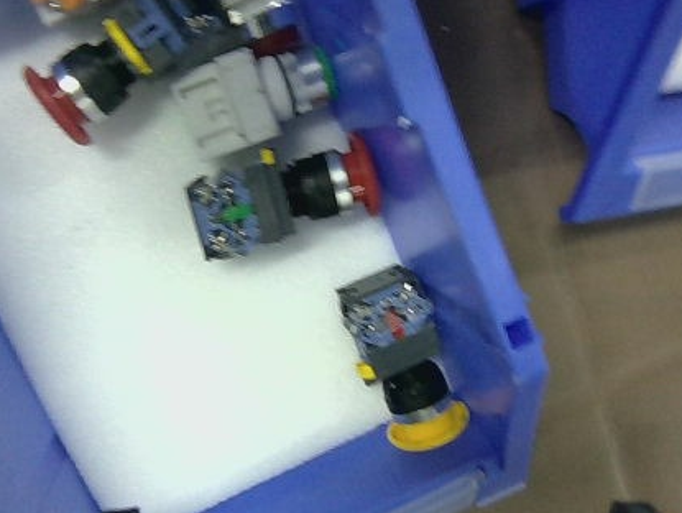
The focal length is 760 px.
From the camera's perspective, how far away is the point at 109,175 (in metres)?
0.350

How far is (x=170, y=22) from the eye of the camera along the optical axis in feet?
1.005

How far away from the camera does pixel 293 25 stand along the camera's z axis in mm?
325

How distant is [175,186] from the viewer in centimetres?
35.6

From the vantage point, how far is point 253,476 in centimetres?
38.4

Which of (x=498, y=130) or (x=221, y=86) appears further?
(x=498, y=130)

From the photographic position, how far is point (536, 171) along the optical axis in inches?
15.30

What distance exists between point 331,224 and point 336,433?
0.107 metres

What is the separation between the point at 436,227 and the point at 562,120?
13.9 centimetres

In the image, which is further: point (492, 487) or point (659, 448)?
point (659, 448)

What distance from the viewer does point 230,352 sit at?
0.373 meters

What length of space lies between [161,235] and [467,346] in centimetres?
15.1

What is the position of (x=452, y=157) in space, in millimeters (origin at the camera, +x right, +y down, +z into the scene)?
(37, -33, 255)

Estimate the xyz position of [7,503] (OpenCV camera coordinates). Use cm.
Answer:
(-12.9, 9.6, 29.2)

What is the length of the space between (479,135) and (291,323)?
0.132 meters

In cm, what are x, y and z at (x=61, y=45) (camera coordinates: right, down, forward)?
(-12.5, -9.5, 33.6)

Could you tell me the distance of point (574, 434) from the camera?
41.4 cm

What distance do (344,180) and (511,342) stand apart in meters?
0.106

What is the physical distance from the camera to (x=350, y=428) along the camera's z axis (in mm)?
389

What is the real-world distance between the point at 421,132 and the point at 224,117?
10.1cm
